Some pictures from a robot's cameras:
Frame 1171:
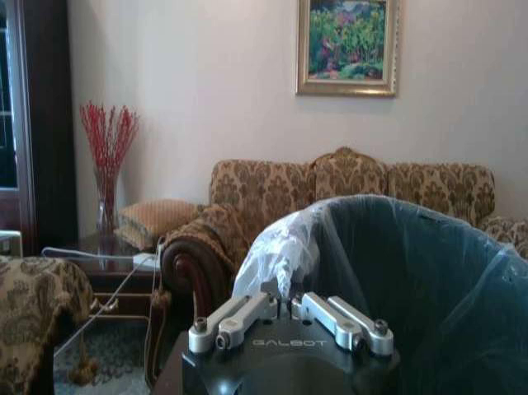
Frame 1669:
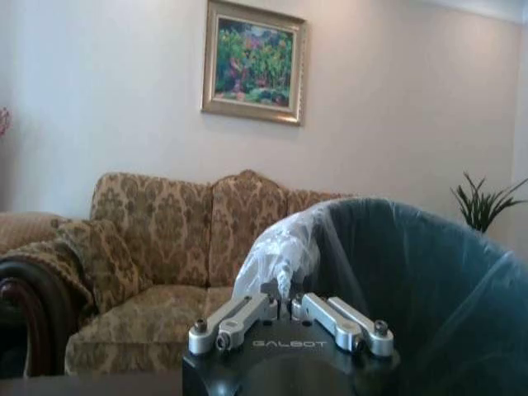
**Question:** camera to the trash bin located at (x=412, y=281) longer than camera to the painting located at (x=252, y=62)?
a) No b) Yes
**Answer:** a) No

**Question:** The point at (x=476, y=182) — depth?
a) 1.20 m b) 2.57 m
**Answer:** b) 2.57 m

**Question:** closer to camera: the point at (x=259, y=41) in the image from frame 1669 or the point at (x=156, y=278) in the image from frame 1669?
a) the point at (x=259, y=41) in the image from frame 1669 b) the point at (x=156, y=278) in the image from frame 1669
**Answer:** b) the point at (x=156, y=278) in the image from frame 1669

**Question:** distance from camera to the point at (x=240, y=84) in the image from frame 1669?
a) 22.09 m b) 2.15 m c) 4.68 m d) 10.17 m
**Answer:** b) 2.15 m

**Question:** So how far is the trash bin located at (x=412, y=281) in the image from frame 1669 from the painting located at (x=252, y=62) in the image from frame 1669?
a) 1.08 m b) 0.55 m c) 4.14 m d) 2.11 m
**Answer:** d) 2.11 m

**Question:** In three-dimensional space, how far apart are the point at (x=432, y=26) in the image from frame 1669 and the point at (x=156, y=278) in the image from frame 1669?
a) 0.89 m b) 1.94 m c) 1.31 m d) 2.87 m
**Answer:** d) 2.87 m

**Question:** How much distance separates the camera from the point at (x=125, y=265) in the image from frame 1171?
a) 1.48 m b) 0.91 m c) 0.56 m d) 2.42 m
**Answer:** a) 1.48 m

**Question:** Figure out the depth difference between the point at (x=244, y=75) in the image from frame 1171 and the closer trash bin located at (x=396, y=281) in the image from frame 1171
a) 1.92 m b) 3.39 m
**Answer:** a) 1.92 m

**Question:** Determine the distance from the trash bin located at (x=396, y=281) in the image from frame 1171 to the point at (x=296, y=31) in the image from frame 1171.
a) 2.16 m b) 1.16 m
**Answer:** a) 2.16 m

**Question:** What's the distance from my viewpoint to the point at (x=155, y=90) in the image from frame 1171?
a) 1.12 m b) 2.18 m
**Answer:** b) 2.18 m

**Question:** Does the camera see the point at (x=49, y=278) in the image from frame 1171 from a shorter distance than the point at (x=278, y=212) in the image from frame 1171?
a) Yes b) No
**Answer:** a) Yes

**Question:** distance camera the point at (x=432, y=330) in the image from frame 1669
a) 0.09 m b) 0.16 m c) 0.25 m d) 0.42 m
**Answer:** c) 0.25 m

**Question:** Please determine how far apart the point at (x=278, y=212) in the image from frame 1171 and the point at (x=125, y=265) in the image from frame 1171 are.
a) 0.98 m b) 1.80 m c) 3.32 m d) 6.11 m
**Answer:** a) 0.98 m

